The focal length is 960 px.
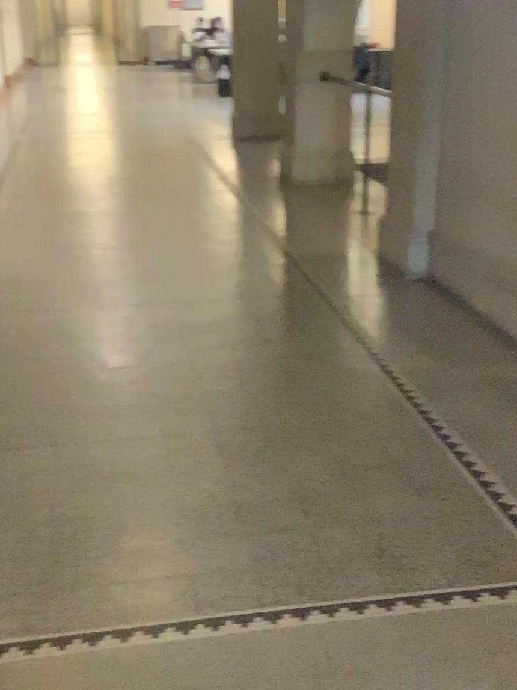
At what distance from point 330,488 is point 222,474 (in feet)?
1.26

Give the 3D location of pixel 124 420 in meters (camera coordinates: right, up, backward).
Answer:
(-0.53, -0.30, -3.78)

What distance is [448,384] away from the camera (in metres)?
4.11

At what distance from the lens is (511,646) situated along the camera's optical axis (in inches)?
94.5

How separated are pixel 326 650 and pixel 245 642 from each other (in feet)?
0.69

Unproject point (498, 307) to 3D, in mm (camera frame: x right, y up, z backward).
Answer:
(1186, 182, -4768)

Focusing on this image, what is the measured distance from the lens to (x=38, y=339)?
4.71 metres

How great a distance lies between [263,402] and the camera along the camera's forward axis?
12.9 feet

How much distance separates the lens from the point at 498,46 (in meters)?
4.66

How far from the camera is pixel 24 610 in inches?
102

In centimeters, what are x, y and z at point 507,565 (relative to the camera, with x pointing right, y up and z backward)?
(72, -64, -277)

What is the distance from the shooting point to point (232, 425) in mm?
3734

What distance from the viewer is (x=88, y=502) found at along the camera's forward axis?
3155mm

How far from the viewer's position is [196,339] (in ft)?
15.4
